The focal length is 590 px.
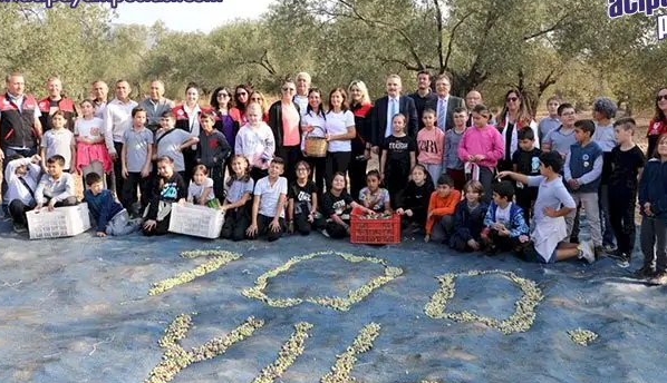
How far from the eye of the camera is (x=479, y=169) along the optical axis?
7.07m

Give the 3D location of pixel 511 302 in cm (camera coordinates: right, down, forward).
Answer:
(158, 99, 515)

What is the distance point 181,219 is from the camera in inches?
285

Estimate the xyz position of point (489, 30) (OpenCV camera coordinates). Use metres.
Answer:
(3.63, -3.77, 13.57)

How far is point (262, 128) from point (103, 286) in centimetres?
299

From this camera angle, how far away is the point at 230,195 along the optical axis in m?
7.61

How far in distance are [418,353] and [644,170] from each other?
10.7ft

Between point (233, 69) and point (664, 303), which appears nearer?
point (664, 303)

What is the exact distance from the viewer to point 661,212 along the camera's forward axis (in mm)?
5463

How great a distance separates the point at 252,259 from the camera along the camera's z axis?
252 inches

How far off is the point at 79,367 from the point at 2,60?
12.8 meters

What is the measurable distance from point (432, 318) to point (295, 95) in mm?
4354

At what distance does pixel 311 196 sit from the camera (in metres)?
7.66

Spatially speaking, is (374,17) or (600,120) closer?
(600,120)

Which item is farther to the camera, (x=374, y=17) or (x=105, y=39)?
(x=105, y=39)

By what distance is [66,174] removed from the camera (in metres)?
7.85

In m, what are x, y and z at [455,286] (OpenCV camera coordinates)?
(1.17, 0.91, 5.58)

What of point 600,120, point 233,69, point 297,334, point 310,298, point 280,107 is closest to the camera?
point 297,334

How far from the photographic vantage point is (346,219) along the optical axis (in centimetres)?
741

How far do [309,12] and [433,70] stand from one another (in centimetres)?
362

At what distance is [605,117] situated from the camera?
656 centimetres

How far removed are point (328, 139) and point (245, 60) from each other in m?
21.1

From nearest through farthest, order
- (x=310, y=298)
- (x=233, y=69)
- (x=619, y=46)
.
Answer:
(x=310, y=298) → (x=619, y=46) → (x=233, y=69)
